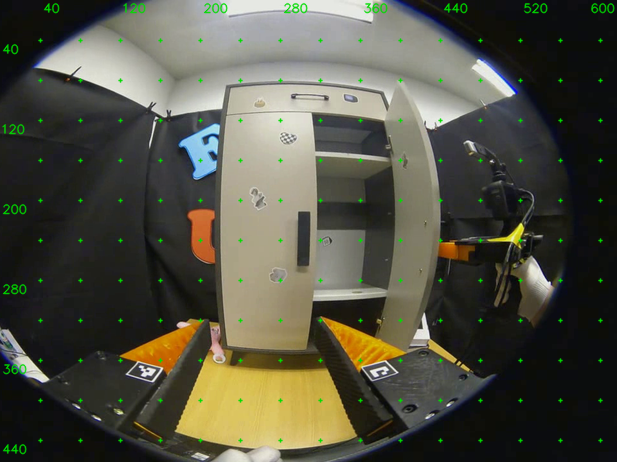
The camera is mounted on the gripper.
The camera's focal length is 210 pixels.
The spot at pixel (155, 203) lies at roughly 82.7 centimetres from the camera.
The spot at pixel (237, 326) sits 51.3 centimetres from the camera.
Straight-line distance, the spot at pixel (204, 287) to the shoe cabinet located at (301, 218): 74.6 centimetres.
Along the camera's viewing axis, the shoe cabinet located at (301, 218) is 48.7 centimetres out.
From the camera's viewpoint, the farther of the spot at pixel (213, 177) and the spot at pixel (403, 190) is the spot at pixel (213, 177).
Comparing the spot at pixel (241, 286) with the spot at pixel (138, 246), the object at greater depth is the spot at pixel (138, 246).
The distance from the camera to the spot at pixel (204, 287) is 90.5 centimetres.
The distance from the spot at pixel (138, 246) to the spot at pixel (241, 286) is 67.1 centimetres.
